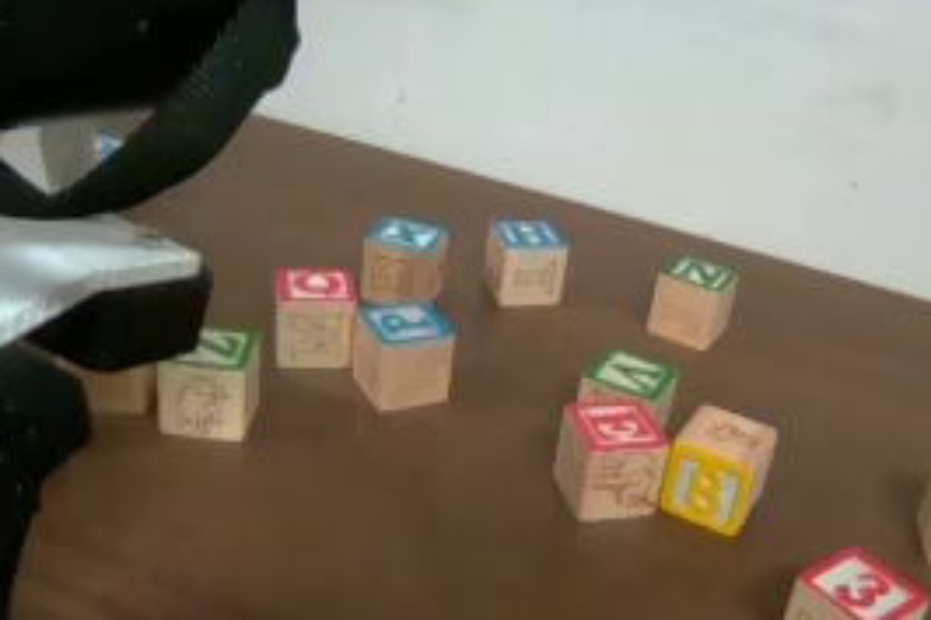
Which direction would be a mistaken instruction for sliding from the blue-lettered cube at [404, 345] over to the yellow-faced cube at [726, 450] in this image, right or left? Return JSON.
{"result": "left"}
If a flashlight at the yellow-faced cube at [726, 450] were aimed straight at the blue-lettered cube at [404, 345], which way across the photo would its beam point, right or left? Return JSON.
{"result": "left"}
